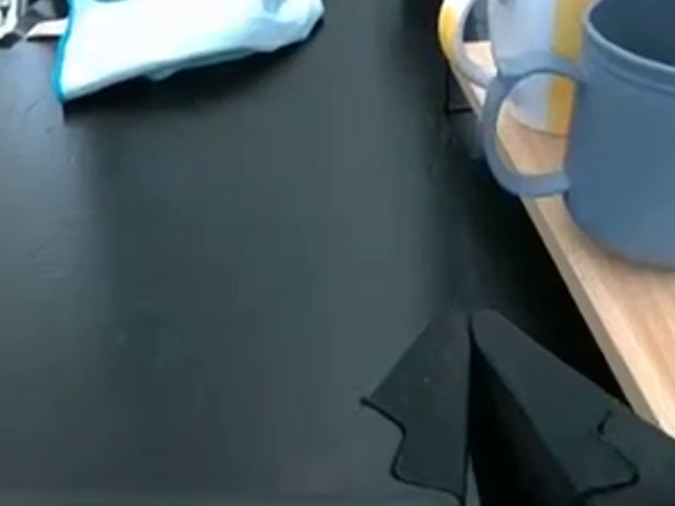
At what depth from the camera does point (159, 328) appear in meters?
0.349

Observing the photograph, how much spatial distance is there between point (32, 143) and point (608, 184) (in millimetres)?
373

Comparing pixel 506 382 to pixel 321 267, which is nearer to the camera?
pixel 506 382

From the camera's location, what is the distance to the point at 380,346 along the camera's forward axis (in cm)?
33.1

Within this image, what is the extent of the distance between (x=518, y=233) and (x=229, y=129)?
20.8 cm

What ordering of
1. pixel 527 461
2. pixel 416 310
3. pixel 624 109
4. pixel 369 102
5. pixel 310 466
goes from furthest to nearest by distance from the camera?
pixel 369 102 > pixel 416 310 > pixel 310 466 > pixel 624 109 > pixel 527 461

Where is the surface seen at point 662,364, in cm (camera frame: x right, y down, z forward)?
(11.6, 4.0, 25.3)

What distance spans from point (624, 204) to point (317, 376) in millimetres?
148

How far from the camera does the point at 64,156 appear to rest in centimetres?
47.0

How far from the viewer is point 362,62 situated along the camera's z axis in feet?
1.807

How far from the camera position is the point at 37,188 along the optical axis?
443 millimetres

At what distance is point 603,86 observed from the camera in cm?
24.6

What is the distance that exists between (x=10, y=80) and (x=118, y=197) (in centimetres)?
19.2

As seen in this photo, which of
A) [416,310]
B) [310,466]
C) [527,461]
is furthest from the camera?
[416,310]

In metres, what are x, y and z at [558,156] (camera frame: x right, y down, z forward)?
(0.110, -0.048, 0.351)

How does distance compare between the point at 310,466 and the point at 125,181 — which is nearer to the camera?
the point at 310,466

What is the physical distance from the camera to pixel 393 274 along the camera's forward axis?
36.8 centimetres

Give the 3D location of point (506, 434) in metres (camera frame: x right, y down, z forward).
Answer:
(0.018, 0.020, 0.078)

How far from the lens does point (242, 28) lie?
546 mm

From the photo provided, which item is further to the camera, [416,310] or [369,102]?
[369,102]

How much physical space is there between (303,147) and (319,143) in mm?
11

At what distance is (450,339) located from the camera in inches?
3.64

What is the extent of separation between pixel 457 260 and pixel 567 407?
0.303 metres
